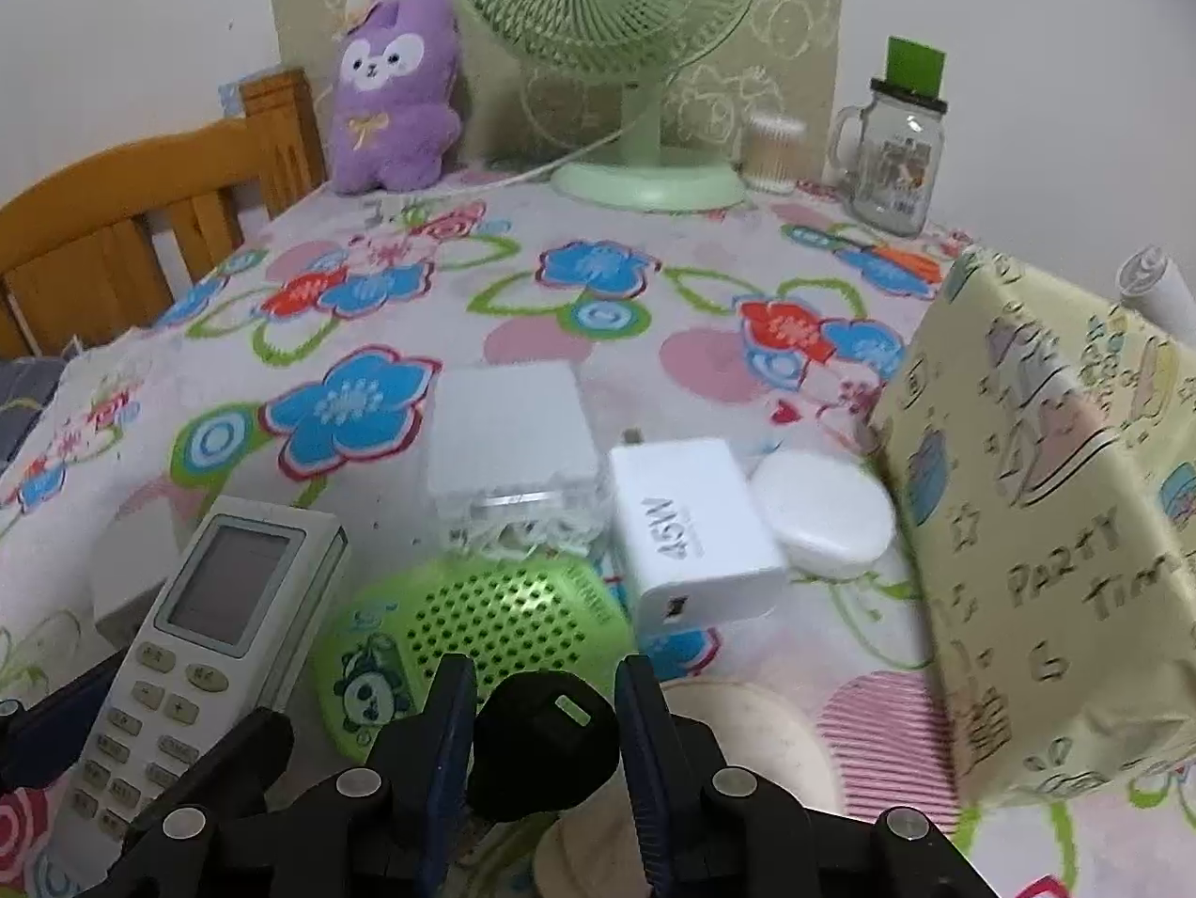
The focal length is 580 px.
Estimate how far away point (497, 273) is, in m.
0.328
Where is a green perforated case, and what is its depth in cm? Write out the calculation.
Position in the image: (540, 611)
Endpoints: (316, 681), (618, 605)
Size in pixels = sqrt((618 - 316)^2 + (681 - 605)^2) = 311 px
Physical size: about 9.1 cm
Distance = focal length * physical size / size in pixels = 580 * 9.1 / 311 = 17.0 cm
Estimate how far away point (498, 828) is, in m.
0.134
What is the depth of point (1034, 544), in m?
0.103
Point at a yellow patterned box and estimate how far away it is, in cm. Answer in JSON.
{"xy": [1020, 500], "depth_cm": 11.0}
